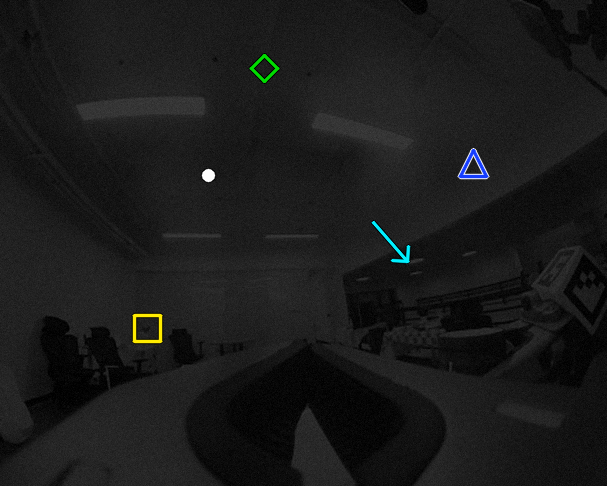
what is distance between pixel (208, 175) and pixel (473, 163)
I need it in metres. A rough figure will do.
4.6
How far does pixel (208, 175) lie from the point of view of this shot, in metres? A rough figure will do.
3.8
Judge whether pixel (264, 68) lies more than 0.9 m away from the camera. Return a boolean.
True
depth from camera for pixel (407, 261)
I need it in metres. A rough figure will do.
4.8
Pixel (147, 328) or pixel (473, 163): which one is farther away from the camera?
pixel (147, 328)
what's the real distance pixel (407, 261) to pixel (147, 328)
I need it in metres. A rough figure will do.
5.5
